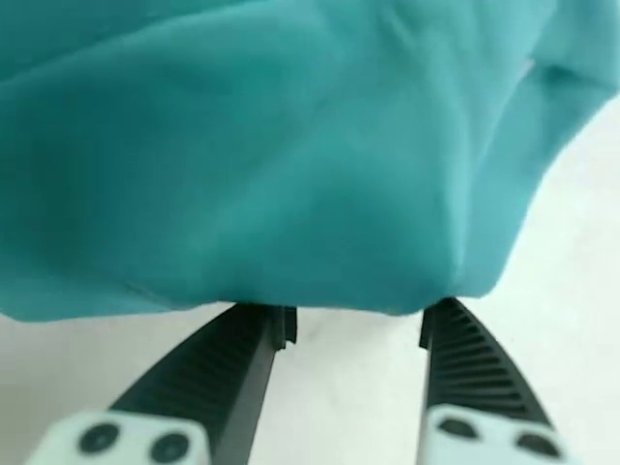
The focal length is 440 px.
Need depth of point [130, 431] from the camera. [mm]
72 mm.

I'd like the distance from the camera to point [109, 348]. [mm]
146 mm.

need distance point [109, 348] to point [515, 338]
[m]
0.131 m.

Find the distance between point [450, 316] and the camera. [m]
0.112 m.

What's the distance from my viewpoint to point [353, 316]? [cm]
13.5 cm.

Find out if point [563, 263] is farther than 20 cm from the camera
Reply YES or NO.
NO.

